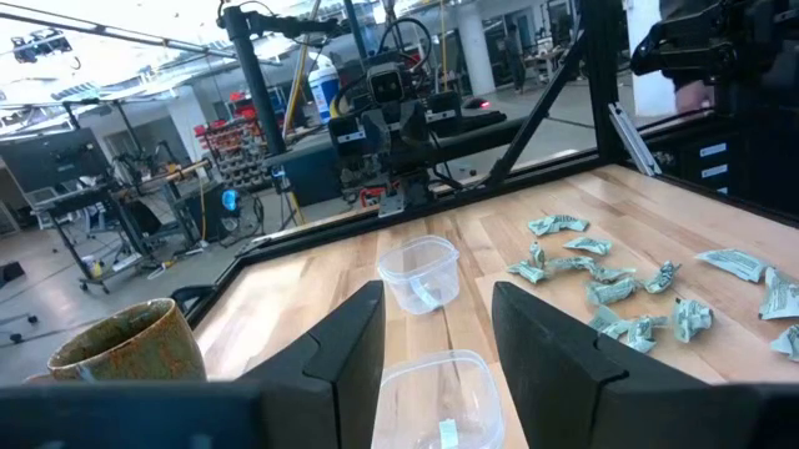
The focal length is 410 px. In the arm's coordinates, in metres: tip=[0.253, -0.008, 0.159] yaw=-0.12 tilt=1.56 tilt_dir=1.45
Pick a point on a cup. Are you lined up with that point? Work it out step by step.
Cup: at (137, 347)
Spot straight below the gripper: below the image
Offset right in the image: about -0.259 m
Offset up in the image: about 0.176 m
Image right, in the arm's axes = (cos(yaw), sin(yaw)) = (cos(-0.12), sin(-0.12)) = (0.993, -0.120)
Image up, in the arm's axes = (-sin(yaw), cos(yaw)) = (0.120, 0.993)
Move = offset right * image right + offset up * image up = -0.259 * (0.993, -0.120) + 0.176 * (0.120, 0.993) = (-0.236, 0.206) m
Goal = tip + move = (0.253, -0.008) + (-0.236, 0.206) = (0.017, 0.198) m
Length of the move = sqrt((-0.236)^2 + 0.206^2) = 0.313 m
Lined up (within 0.02 m)? 0.313 >= 0.02, so no
